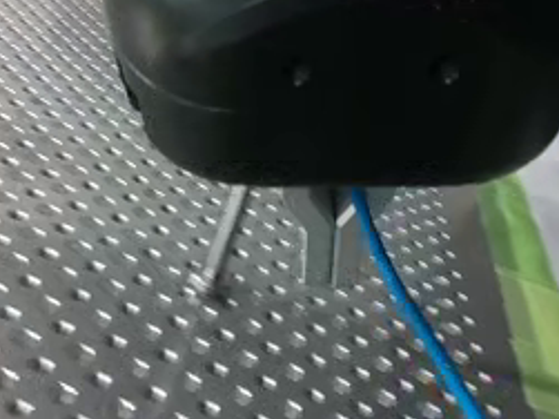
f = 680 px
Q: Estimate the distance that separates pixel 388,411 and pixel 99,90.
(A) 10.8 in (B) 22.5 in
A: (A)
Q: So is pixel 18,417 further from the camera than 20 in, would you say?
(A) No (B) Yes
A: (A)
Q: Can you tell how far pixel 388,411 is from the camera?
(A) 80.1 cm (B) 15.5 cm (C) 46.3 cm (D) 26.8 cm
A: (D)
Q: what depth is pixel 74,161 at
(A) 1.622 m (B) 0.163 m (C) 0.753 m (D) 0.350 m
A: (D)
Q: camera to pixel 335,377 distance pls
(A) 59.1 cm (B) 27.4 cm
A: (B)
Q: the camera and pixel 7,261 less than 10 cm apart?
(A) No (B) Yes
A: (A)
